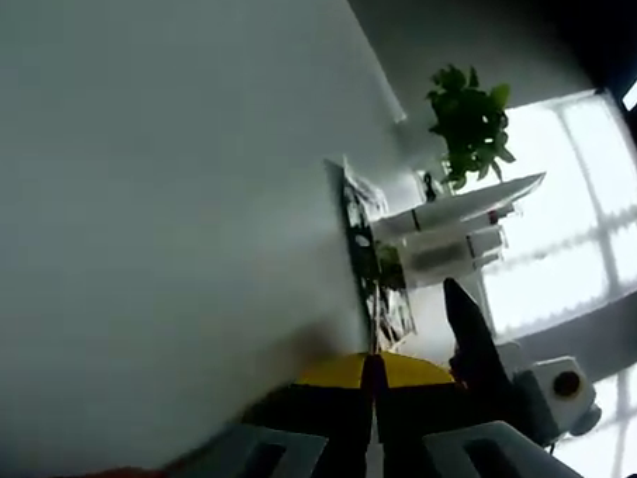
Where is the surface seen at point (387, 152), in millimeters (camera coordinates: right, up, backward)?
(124, 159, -521)

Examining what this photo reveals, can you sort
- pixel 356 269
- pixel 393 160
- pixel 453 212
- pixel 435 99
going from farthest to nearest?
pixel 435 99, pixel 393 160, pixel 453 212, pixel 356 269

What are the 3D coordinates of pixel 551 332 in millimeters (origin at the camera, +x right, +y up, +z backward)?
(1708, -759, -1659)

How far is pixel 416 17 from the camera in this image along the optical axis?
2143 mm

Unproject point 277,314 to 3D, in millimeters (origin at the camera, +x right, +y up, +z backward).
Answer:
(-17, -31, -121)

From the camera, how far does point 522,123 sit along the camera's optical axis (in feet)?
6.009

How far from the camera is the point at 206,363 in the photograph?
0.081 metres

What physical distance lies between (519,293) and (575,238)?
63.0cm

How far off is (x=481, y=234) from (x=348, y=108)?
21.3cm

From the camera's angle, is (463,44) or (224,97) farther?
(463,44)

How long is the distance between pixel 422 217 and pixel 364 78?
0.397 meters

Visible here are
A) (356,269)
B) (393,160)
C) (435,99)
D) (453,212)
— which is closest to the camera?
(356,269)

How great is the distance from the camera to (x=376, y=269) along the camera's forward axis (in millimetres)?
233

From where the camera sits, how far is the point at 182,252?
0.087 meters

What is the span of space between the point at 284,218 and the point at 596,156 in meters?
2.661

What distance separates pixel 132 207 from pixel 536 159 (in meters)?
2.492

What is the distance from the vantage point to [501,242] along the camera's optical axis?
271 millimetres

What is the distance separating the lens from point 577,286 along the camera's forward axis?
1601 mm

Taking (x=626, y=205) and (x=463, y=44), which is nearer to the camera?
(x=626, y=205)

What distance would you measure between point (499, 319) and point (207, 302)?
7.672ft

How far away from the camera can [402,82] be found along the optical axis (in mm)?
2190

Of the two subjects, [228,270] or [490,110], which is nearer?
[228,270]

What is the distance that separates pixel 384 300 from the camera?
0.227m
